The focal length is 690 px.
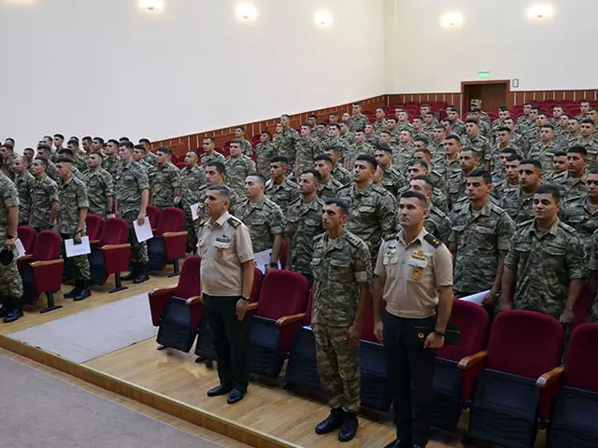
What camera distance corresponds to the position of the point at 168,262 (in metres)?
7.87

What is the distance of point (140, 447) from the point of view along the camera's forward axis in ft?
13.2

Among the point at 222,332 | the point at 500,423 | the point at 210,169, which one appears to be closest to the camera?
the point at 500,423

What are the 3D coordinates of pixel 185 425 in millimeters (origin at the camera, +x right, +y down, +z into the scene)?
(-726, 1287, 4351)

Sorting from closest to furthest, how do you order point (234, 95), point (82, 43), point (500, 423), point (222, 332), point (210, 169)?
point (500, 423) < point (222, 332) < point (210, 169) < point (82, 43) < point (234, 95)

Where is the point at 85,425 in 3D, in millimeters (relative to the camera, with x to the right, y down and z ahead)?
(-1371, 1293, 4333)

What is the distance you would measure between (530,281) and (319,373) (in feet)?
4.44

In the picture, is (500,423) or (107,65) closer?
(500,423)

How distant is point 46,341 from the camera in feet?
18.7

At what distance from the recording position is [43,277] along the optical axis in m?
6.43

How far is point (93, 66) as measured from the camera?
12.3m

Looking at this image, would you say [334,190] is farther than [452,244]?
Yes

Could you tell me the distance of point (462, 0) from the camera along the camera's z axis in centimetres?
1804

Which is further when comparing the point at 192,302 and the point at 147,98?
the point at 147,98

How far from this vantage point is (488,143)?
10.2m

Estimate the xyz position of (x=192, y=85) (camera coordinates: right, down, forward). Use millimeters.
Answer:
(-2176, -2838, 14032)

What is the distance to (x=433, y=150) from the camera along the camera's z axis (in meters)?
9.45

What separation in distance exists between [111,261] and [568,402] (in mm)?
4740

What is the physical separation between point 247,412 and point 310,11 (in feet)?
46.2

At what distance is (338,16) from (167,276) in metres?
11.8

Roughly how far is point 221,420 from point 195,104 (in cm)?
1074

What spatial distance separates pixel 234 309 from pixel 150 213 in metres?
3.81

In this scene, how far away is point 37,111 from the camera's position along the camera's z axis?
11.6m
